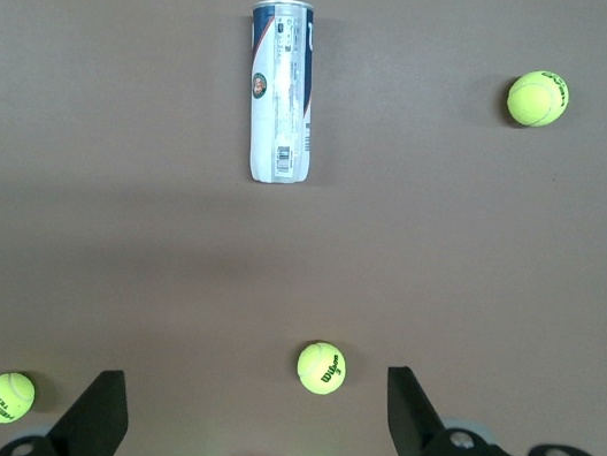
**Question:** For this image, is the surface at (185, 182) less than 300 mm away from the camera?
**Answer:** no

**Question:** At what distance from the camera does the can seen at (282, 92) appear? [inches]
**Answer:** 20.4

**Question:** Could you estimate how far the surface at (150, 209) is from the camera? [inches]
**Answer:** 24.2

